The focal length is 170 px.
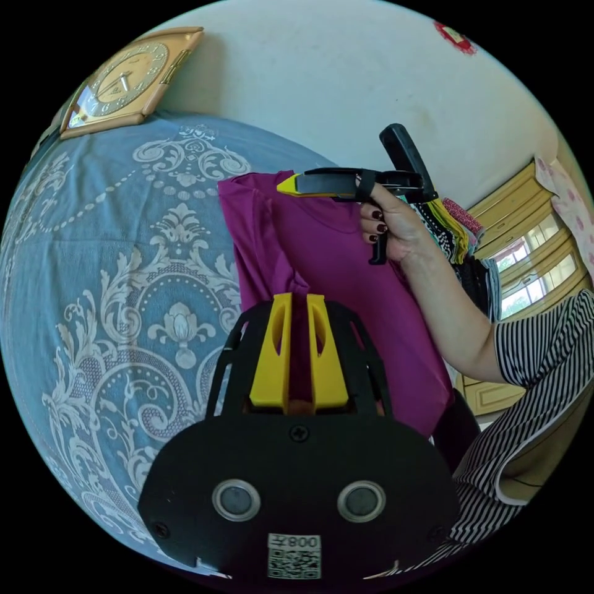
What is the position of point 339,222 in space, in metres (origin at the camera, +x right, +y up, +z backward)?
(0.113, 0.222, -0.449)

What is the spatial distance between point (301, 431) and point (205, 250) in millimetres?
249

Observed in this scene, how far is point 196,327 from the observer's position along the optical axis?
0.597 feet

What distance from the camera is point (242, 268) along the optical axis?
234mm

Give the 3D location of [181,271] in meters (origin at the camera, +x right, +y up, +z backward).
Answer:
(-0.152, 0.040, -0.193)

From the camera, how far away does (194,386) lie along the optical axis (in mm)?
155

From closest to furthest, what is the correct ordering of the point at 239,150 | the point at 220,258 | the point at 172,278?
1. the point at 172,278
2. the point at 220,258
3. the point at 239,150

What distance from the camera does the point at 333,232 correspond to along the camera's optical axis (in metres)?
0.415

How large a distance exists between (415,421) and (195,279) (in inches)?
22.46

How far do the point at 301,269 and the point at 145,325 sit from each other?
0.824ft

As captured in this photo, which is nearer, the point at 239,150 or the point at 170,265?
the point at 170,265

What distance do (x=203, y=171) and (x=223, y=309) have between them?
309 millimetres

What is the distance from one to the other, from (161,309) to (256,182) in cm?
30.6

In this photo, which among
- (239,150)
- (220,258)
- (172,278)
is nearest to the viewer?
(172,278)

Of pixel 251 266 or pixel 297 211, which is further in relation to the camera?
pixel 297 211

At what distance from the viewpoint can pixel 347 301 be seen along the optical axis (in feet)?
1.123

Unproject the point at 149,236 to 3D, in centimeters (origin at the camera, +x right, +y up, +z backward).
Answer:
(-20.9, 9.2, -17.8)

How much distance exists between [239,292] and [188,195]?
207mm

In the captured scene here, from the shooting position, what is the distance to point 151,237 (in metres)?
0.180

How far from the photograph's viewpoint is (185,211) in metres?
0.221

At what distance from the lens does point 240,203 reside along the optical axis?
0.269 m

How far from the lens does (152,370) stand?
135mm

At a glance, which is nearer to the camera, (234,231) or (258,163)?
(234,231)
